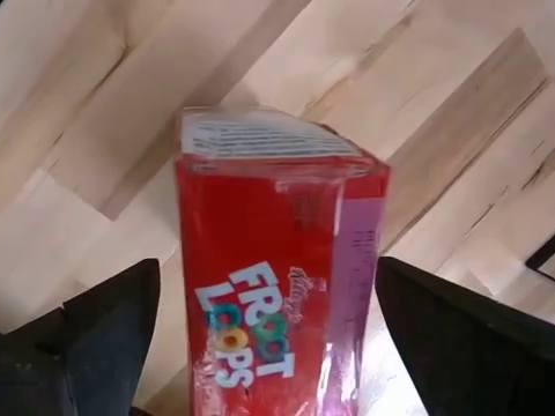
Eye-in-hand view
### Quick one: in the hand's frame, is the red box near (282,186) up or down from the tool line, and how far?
up by 35 mm

